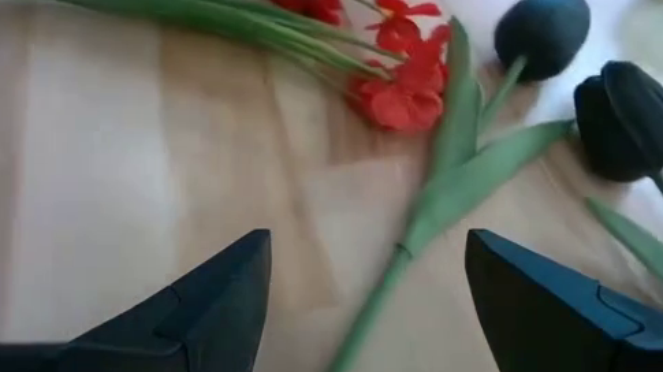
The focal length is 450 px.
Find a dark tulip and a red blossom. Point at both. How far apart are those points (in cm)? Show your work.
Dark tulip: pixel (636, 127), depth ≈ 16.2 cm
Red blossom: pixel (397, 29), depth ≈ 17.6 cm
Offset across the image ≈ 9.5 cm
Depth offset = 17.6 - 16.2 = 1.4 cm
Total distance = √(offset across the image² + depth offset²) = √(9.5² + 1.4²) = 9.6 cm
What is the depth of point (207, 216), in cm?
14.0
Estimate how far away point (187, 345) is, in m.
0.057
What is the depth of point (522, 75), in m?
0.200
